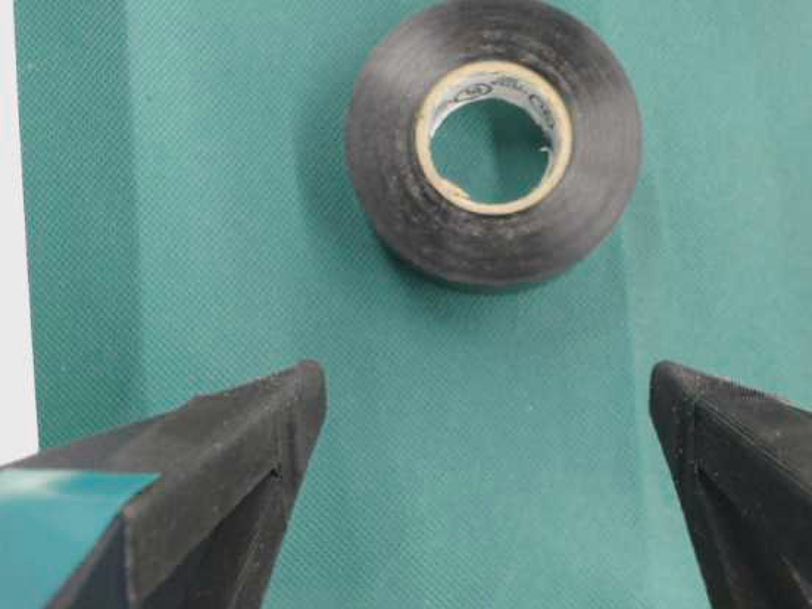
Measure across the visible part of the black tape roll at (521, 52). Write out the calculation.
Real size ≈ 6.8 cm
Opposite edges: (347, 143), (640, 143)
Size in the image = 640 - 347 = 293 px
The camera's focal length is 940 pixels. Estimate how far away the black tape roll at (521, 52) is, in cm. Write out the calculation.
Distance = focal length * real size / size in the image = 940 * 6.8 / 293 = 21.8 cm
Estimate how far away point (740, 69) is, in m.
0.241
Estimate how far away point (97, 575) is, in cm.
9.1
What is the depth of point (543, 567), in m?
0.227
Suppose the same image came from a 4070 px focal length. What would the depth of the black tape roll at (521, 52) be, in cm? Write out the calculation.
Distance = focal length * real size / size in the image = 4070 * 6.8 / 293 = 94.5 cm
